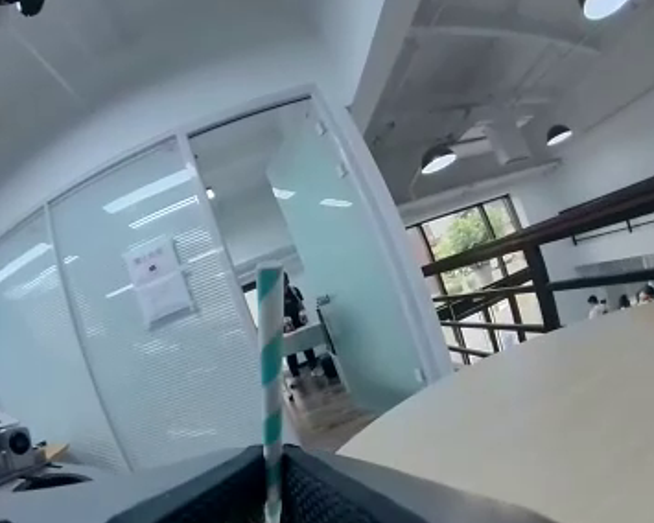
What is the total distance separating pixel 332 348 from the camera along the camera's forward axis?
2.716m

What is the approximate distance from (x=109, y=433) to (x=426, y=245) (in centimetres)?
584.9

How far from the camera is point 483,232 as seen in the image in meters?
6.090

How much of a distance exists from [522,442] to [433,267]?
1.530 m

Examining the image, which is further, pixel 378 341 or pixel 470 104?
pixel 470 104

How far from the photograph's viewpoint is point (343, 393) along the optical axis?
2.830 metres

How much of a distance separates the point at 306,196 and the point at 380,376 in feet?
4.950

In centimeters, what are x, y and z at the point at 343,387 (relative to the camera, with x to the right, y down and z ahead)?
(22.0, 142.2, 298.9)

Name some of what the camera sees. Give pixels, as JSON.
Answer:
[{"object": "glass wall", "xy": [148, 310]}, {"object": "straw", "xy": [269, 380]}]

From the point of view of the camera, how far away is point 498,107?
5143mm

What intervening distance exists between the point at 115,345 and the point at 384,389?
6.358 ft

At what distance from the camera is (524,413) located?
354 mm

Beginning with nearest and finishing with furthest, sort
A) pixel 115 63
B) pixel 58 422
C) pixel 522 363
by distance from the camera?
pixel 522 363, pixel 58 422, pixel 115 63

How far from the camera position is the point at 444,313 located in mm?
5157

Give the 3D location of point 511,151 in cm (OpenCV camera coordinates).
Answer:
(278.7, -168.7, 391.5)

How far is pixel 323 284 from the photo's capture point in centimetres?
240.7

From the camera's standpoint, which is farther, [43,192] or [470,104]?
[470,104]

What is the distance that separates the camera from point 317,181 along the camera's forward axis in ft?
6.659
